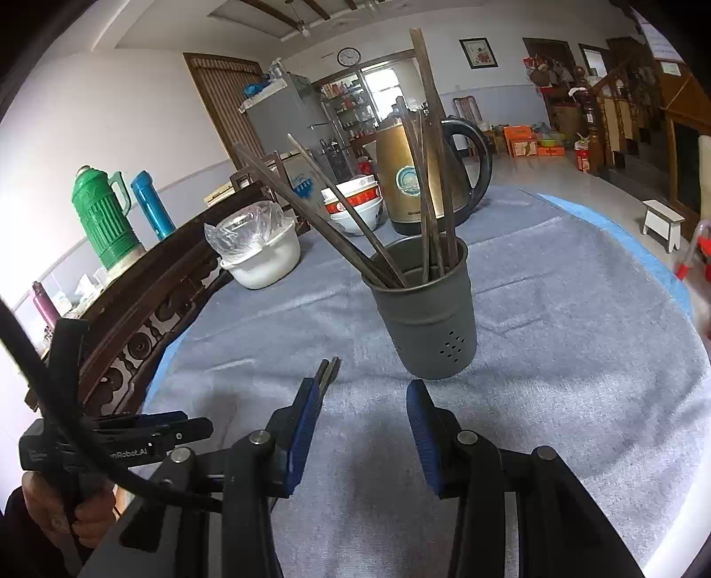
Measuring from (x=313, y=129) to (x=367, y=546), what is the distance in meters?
3.08

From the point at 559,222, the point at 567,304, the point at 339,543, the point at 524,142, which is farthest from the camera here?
the point at 524,142

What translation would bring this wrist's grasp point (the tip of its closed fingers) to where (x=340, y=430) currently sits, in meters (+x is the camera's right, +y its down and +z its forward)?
(-0.018, 0.064, 0.093)

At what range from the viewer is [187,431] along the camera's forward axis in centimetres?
16.9

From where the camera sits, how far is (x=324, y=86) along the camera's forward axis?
10.797ft

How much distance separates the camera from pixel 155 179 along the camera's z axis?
1.32 m

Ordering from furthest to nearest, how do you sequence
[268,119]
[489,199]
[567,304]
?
[268,119] → [489,199] → [567,304]

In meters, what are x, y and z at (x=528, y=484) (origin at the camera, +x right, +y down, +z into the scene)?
(0.047, 0.048, 0.055)

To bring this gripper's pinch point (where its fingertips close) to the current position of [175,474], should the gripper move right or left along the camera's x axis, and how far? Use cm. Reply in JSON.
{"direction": "left", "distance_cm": 5.1}

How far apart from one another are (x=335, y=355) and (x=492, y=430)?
184 millimetres

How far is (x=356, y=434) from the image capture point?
0.21 meters

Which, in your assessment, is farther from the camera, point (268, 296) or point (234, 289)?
point (234, 289)

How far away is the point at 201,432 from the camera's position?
18.5cm

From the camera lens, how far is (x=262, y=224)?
472mm

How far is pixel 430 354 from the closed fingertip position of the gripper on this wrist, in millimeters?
95

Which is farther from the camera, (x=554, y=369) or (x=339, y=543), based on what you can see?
(x=554, y=369)

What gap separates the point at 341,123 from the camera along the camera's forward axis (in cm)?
366.8

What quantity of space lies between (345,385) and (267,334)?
18.2 cm

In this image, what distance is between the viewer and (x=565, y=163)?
2.29 metres

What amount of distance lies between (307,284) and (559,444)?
42.5 cm

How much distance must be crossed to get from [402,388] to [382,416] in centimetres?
3.1

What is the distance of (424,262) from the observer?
0.22 m

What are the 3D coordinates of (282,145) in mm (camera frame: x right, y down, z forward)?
(-828, -1800, 2444)

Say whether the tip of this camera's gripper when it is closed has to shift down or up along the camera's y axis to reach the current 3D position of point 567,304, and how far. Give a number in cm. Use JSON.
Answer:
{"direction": "up", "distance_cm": 4.6}

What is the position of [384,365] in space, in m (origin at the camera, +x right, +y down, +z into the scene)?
(0.024, 0.051, 0.262)

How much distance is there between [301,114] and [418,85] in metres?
2.43

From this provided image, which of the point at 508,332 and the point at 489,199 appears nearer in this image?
the point at 508,332
